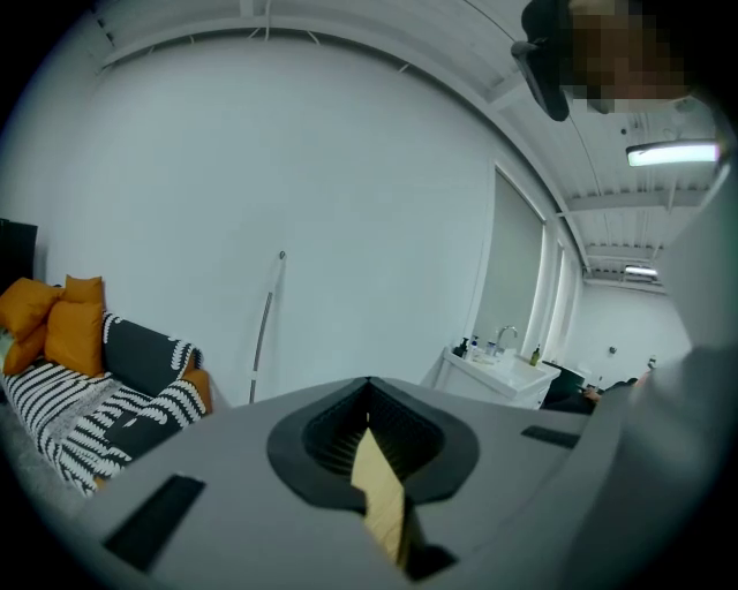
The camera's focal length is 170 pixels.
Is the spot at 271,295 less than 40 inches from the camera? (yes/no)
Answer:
Yes
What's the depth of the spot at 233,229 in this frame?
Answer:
The estimated depth of the spot at 233,229 from the camera is 23.2 inches.
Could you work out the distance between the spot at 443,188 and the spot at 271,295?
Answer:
distance from the spot at 443,188 to the spot at 271,295 is roughly 42.3 inches
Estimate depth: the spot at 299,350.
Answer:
The spot at 299,350 has a depth from the camera of 29.2 inches.
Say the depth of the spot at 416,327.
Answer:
The camera sees the spot at 416,327 at a depth of 36.9 inches.
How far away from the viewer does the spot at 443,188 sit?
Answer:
From where the picture was taken, the spot at 443,188 is about 35.1 inches away.
